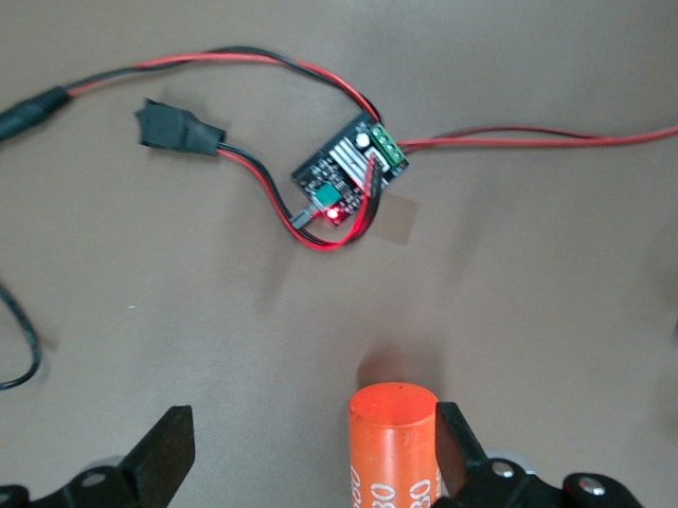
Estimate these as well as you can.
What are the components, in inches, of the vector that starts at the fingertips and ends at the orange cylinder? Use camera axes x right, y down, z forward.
(1.3, 0.5, 1.2)

